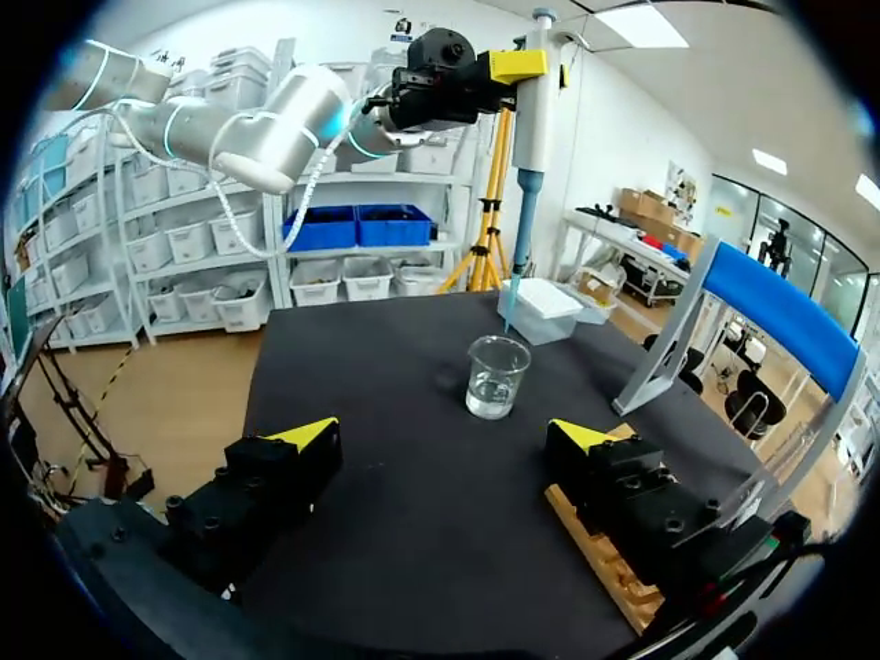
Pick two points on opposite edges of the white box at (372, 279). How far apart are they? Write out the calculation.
Physical size ≈ 29.1 cm
Opposite edges: (343, 279), (391, 279)
Size in the image = 391 - 343 = 48 px
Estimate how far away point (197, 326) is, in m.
1.380
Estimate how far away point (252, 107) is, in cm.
104.4
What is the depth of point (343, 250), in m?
1.527
